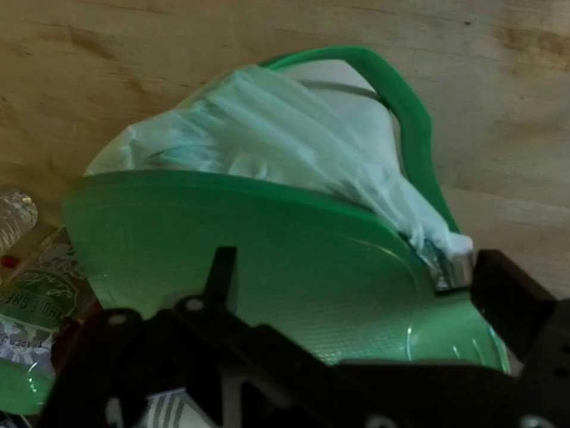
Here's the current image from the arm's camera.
State how much farther from the camera the spot at pixel [491, 155] is than the spot at pixel [376, 283]. [inches] A rough figure will do. Just the number.
8
The spot at pixel [233, 59] is how far from the camera in inches? A rough figure will do. Just the number.
15
Compare the depth of the spot at pixel [104, 121] and the spot at pixel [164, 37]; which is closer to the camera?
spot at pixel [164, 37]
What depth does the camera see the spot at pixel [61, 53] at in inches? A rough figure will do. Just the number.
16
How far is the spot at pixel [56, 86] from where the picture was taken in inches? A rough figure will do. Just the number.
17
